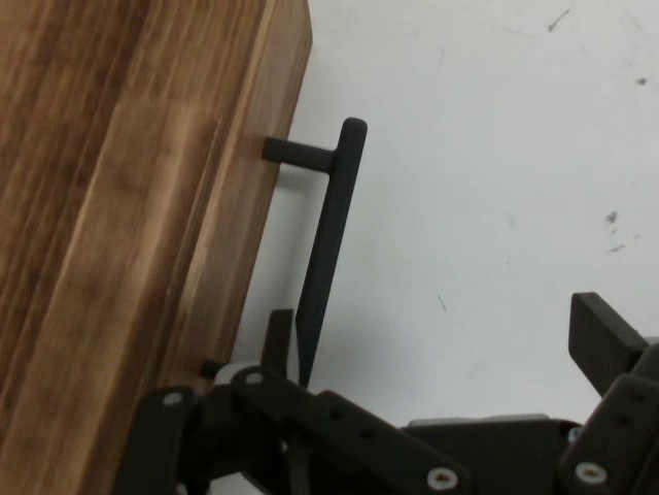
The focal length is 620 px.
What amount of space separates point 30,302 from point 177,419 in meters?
0.178

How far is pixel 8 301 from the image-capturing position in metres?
0.269

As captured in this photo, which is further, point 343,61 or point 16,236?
point 343,61

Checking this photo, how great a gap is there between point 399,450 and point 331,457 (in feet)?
0.042

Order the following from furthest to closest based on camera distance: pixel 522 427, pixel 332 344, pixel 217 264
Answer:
pixel 332 344 → pixel 217 264 → pixel 522 427

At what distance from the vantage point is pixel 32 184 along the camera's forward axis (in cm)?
28.1

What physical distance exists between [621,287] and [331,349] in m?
0.187

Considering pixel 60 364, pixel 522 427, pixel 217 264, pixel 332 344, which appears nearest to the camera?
pixel 522 427

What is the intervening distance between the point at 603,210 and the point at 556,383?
0.382ft

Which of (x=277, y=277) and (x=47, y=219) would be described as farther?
(x=277, y=277)

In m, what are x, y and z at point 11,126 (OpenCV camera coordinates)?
(-0.146, -0.055, 0.288)

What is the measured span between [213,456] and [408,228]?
299 mm

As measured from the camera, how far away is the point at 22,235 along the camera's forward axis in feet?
0.904

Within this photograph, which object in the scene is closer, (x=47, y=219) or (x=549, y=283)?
(x=47, y=219)

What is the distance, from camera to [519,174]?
16.46 inches

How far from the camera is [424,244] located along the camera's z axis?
0.410 meters

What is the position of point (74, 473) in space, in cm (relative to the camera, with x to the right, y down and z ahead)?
(-10.2, 9.1, 25.2)

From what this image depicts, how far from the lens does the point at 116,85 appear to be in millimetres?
292

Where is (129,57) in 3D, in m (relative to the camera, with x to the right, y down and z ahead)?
(-0.094, -0.089, 0.295)

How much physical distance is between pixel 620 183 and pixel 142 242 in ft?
1.012

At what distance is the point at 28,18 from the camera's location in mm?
300

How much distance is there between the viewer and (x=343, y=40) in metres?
0.449

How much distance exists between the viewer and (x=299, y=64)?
41.5cm
